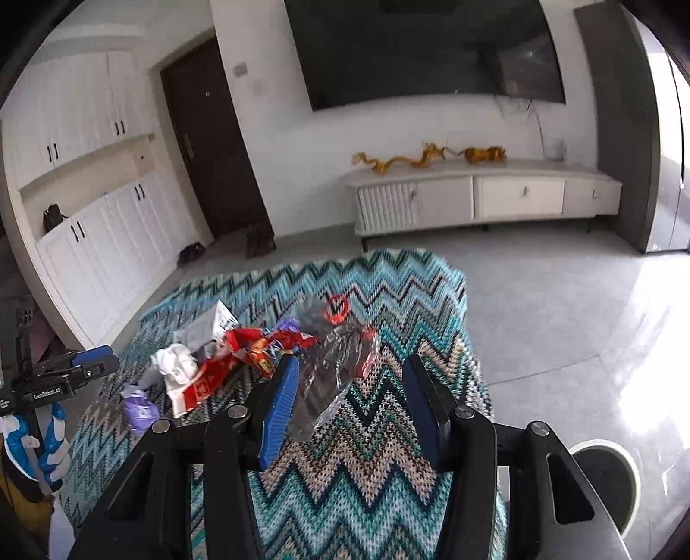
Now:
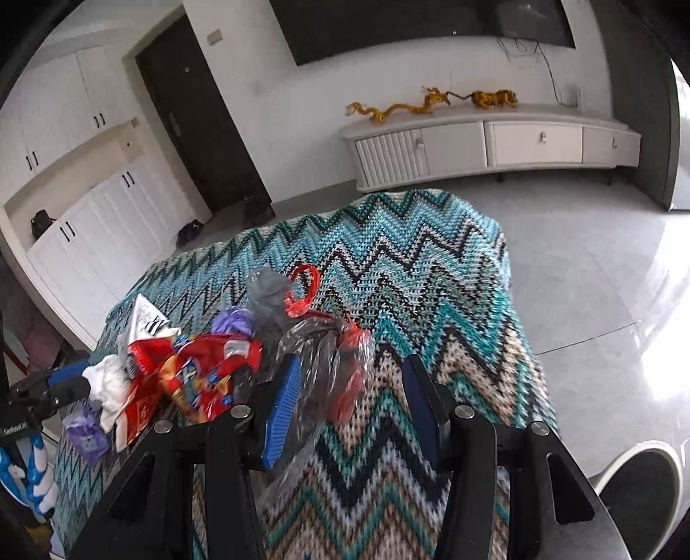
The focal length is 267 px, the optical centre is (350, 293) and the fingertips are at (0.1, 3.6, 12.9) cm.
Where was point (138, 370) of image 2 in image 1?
[212, 354]
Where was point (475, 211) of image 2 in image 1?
[447, 266]
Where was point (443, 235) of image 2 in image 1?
[423, 282]
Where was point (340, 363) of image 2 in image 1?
[362, 348]
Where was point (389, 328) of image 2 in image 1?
[387, 334]
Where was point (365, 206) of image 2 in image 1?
[372, 259]
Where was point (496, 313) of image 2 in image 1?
[451, 335]
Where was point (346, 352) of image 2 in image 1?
[366, 343]
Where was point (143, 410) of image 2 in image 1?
[201, 387]
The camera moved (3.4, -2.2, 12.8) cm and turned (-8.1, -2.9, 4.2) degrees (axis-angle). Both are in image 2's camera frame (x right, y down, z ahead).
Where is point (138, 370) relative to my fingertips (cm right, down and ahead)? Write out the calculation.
Match in image 1: (212, 354)
Lens distortion: too large to triangulate
Depth by eye ~ 15.9 cm
Right of the camera ~ -17.2 cm
Down from the camera ~ 6.3 cm
From the fingertips = (right, down, depth) - fingertips = (-17.2, 6.3, 15.9) - (0.1, 3.6, 12.9) = (-17.3, 2.7, 3.0) cm
Would closing now pinch that exact spot? no
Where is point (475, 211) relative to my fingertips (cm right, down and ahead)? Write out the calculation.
Match in image 1: (447, 266)
Lens distortion: too large to triangulate
Depth by eye ~ 24.3 cm
Right of the camera ~ 12.8 cm
Down from the camera ~ -8.4 cm
From the fingertips = (right, down, depth) - fingertips = (12.8, -8.4, 24.3) - (0.1, 3.6, 12.9) = (12.7, -12.0, 11.4) cm
Would closing now pinch that exact spot? no
